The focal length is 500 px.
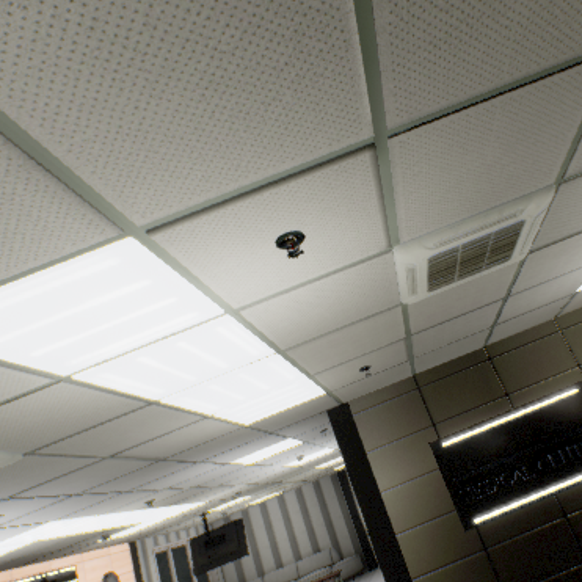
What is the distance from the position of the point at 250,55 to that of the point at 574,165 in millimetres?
2002

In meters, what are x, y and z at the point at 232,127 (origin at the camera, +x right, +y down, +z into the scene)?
(-0.17, -0.52, 1.66)

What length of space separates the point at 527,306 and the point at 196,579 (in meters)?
15.1

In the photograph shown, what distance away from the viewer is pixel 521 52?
1.68m

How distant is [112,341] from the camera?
2.80 metres

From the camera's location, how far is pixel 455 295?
3945mm

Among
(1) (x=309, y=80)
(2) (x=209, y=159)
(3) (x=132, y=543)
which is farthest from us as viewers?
(3) (x=132, y=543)

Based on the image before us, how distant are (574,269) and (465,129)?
10.3 feet

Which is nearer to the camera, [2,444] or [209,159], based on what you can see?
[209,159]

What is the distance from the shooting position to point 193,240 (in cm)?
217

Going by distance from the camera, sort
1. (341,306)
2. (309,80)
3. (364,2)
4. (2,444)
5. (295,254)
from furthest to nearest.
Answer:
(2,444)
(341,306)
(295,254)
(309,80)
(364,2)

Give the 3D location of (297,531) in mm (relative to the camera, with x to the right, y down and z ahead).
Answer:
(343, 8218, 17379)

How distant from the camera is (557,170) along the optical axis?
2.53 metres

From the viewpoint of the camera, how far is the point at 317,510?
17420 mm

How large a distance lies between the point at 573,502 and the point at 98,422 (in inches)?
202

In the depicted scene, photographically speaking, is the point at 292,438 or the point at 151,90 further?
the point at 292,438

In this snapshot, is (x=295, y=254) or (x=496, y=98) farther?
(x=295, y=254)

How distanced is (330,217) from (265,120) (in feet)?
2.39

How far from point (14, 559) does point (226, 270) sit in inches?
351

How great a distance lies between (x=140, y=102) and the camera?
149cm

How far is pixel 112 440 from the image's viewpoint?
4.50 m

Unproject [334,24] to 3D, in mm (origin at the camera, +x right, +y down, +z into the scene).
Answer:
(132, -746, 1402)

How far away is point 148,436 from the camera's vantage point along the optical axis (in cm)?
479
